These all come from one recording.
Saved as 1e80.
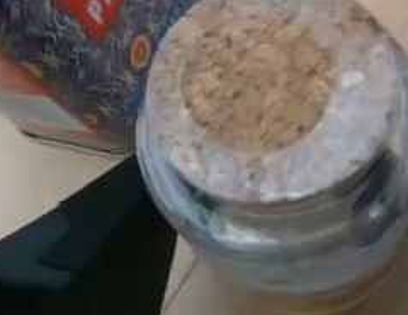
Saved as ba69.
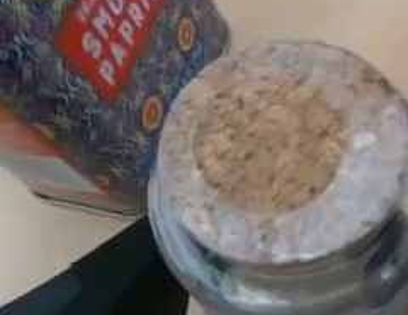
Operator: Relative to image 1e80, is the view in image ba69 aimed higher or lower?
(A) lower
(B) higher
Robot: (B) higher
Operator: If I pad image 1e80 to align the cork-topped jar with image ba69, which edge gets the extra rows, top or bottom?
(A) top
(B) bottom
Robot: (A) top
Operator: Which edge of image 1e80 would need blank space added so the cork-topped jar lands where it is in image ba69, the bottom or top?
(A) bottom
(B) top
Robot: (B) top
